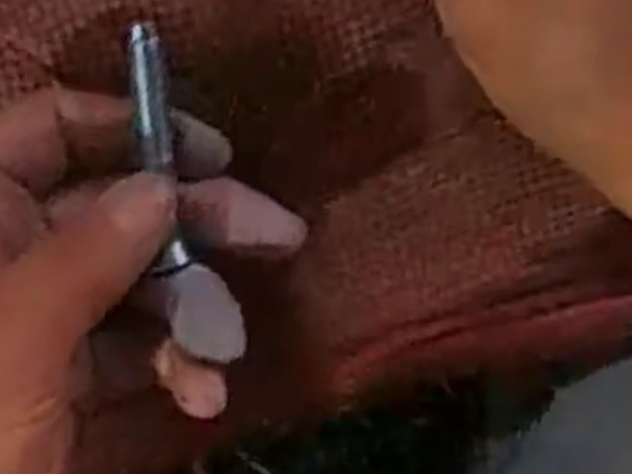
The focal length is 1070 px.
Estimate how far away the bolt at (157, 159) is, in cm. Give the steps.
Endpoints: (139, 20), (174, 273)
Actual span: about 6.0 cm
Apparent span = sqrt((174 - 139)^2 + (273 - 20)^2) = 255 px
Depth = focal length * actual span / apparent span = 1070 * 6.0 / 255 = 25.2 cm
